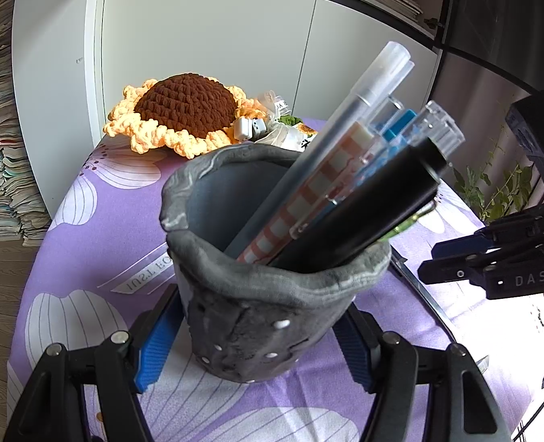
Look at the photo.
Question: Is the grey pen pot at (257,316) nearer than 3 cm to the camera or not?
Answer: no

Question: distance camera the surface at (444,312)
Answer: about 16.8 cm

